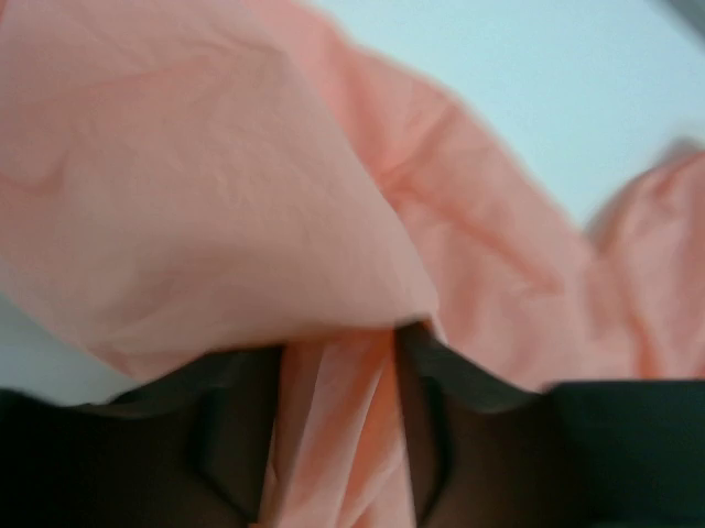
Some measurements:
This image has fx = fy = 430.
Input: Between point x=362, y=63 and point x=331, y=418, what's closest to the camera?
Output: point x=331, y=418
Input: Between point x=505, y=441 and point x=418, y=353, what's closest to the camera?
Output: point x=505, y=441
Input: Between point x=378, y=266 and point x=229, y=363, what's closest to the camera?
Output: point x=229, y=363
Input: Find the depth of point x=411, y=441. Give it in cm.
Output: 10.7
